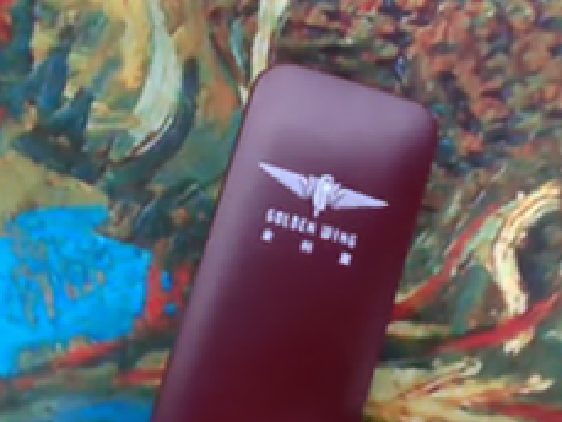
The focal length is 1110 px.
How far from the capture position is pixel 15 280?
0.292 metres

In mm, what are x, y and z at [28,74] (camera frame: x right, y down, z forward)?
(-67, -36, 290)

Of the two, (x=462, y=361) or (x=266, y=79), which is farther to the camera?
(x=462, y=361)

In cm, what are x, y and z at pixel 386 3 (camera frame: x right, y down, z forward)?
(2.8, -5.5, 29.3)

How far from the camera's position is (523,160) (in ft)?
0.972

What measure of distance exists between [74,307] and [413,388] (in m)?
0.093

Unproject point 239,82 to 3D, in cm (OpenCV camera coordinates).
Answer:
(-1.1, -3.4, 29.2)

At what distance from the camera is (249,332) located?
0.257 meters

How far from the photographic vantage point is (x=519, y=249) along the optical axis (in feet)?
0.976

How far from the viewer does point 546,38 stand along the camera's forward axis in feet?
0.967

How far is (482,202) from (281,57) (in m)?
0.066

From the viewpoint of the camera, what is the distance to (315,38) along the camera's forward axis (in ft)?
0.960

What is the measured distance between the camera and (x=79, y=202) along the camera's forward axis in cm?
29.2

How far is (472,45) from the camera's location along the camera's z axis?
29.4 centimetres

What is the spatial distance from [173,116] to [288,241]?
5.5cm

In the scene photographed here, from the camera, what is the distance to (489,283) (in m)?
0.298

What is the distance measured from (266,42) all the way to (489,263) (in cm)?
8.4

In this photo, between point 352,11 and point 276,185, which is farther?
point 352,11

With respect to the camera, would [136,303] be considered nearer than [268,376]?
No

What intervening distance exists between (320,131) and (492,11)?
0.067 metres

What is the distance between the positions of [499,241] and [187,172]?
8.5 centimetres
